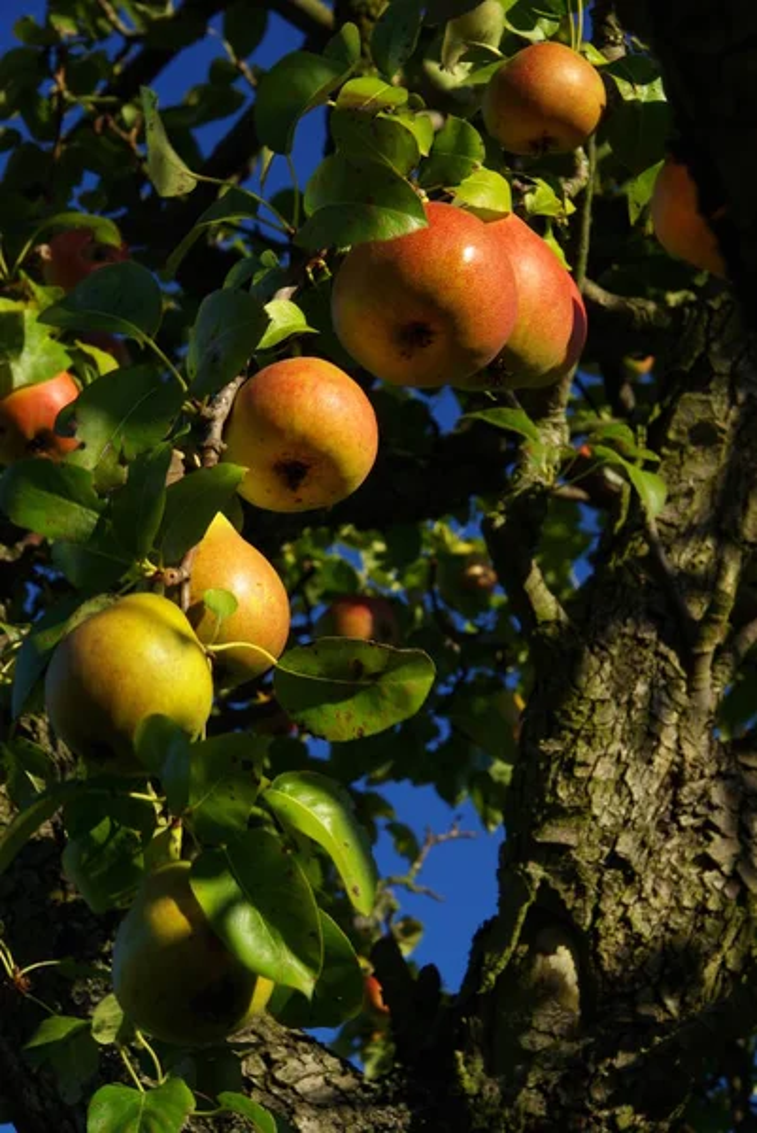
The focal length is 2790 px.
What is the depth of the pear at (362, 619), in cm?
196.0
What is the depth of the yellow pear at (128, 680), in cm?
105.6
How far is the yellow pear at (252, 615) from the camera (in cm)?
112.4
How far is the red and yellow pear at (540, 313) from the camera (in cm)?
126.4
